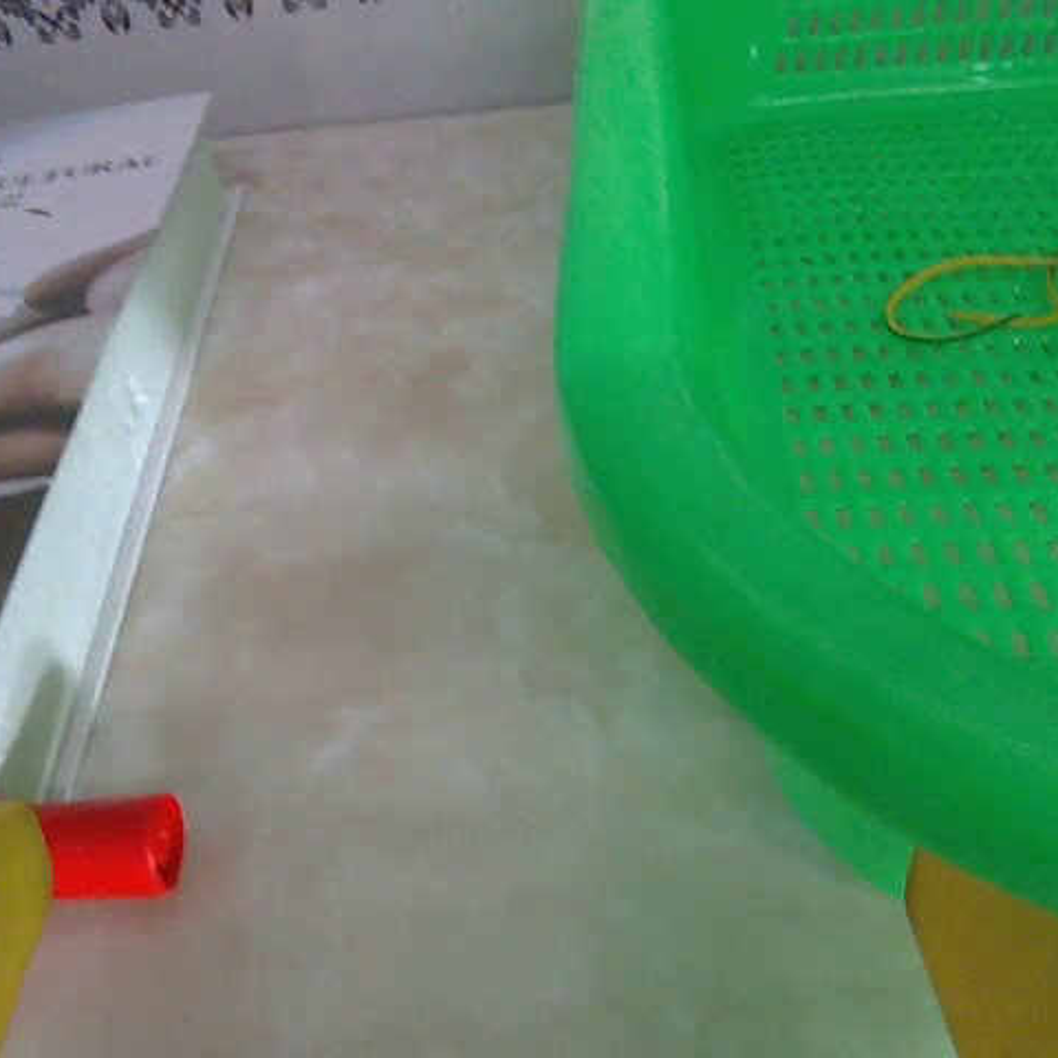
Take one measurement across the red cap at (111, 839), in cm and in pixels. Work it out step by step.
True size ≈ 1.7 cm
Opposite edges: (108, 801), (117, 900)
Apparent size = √((117 - 108)² + (900 - 801)²) = 99 px
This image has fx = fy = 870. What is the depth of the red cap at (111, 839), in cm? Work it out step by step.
Distance from the camera = focal length × true size / apparent size = 870 × 1.7 / 99 = 14.9 cm
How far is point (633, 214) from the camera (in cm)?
12.0
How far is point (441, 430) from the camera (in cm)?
24.0
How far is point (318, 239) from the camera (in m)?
0.32
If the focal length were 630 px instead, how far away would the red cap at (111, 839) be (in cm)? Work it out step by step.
Distance from the camera = focal length × true size / apparent size = 630 × 1.7 / 99 = 10.8 cm
